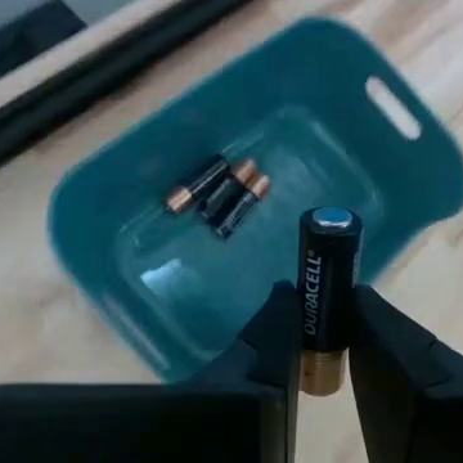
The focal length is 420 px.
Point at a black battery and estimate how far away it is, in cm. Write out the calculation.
Position in the image: (323, 275)
Edges: (302, 300), (353, 302)
Size in pixels = √((353 − 302)² + (302 − 300)²) = 51 px
True size ≈ 1.2 cm
Depth = focal length × true size ÷ size in pixels = 420 × 1.2 ÷ 51 = 9.9 cm
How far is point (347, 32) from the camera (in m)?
0.238
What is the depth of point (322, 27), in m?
0.236
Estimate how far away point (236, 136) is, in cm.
27.5
